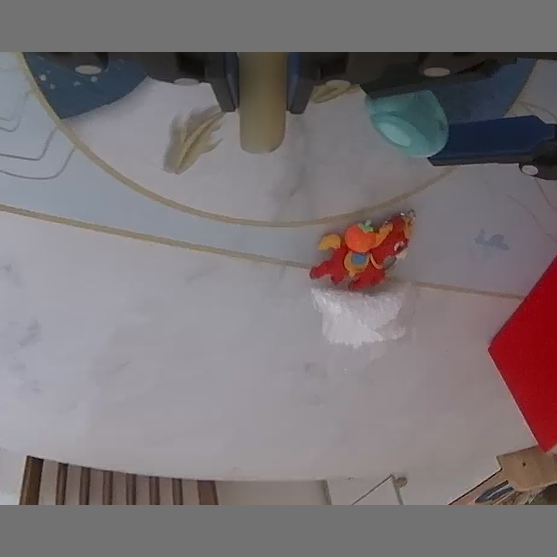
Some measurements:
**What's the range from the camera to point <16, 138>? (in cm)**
16.7 cm

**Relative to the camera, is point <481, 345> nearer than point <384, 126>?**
No

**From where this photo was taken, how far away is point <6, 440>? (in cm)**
34.5 cm

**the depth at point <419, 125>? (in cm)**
15.9 cm

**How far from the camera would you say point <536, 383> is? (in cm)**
29.4 cm

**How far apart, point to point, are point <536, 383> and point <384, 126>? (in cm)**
24.5 cm

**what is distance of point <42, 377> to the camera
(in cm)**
28.5 cm

